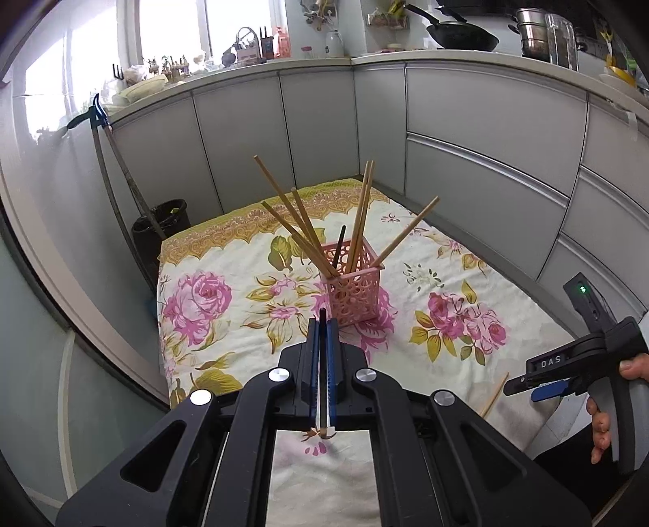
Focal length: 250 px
Q1. I need to know which of the spot at pixel (156, 101) and the spot at pixel (390, 449) is farther from the camera.
A. the spot at pixel (156, 101) B. the spot at pixel (390, 449)
A1. A. the spot at pixel (156, 101)

Q2. How far back from the spot at pixel (404, 373) is the spot at pixel (165, 123) along the optical axis?
A. 489 mm B. 340 mm
A2. A. 489 mm

Q3. I want to know how far the spot at pixel (238, 247) is from the camera.
A. 522 mm B. 266 mm C. 1024 mm D. 2010 mm
A3. A. 522 mm

Q4. What's the depth of the spot at pixel (259, 240) in this frame?
A. 804 mm B. 539 mm
A4. B. 539 mm

Q5. The spot at pixel (363, 157) — depth?
A. 1320 mm B. 2173 mm
A5. A. 1320 mm

Q6. Straight-line distance, the spot at pixel (259, 240) to the spot at pixel (390, 449)?
A. 526 mm B. 1388 mm C. 324 mm D. 855 mm
A6. A. 526 mm

